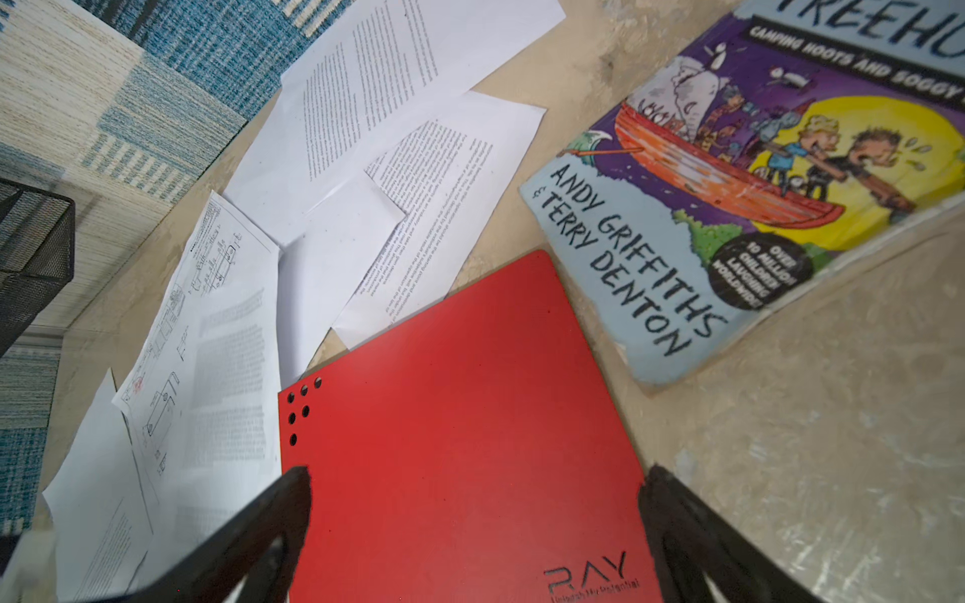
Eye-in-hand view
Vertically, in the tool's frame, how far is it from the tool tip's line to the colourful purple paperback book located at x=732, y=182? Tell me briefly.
Around 0.064 m up, I think.

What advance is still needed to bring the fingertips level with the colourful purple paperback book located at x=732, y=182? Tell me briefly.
Looks like 0.088 m.

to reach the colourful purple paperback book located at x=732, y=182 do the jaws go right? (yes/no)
yes

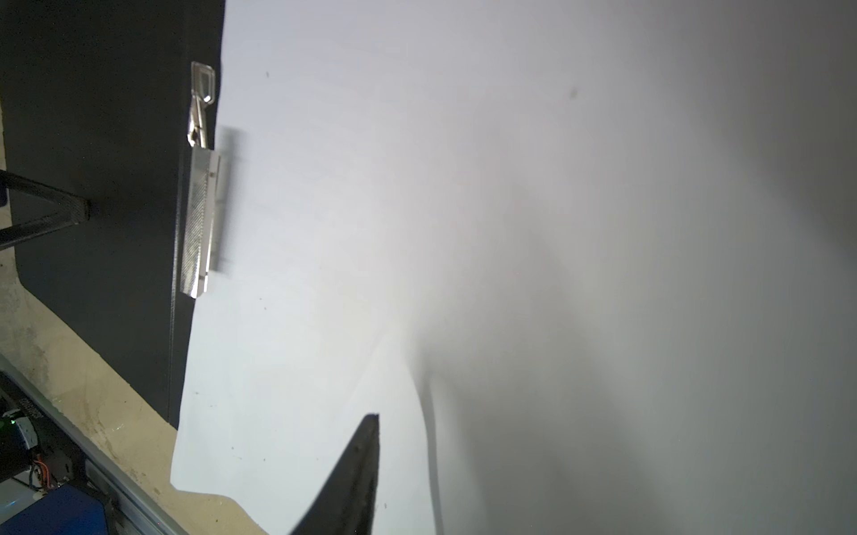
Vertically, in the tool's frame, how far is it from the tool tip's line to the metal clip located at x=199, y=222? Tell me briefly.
Around 0.038 m up, I think.

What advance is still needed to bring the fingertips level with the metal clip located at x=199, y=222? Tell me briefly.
Looks like 0.082 m.

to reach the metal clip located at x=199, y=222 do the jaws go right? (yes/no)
no

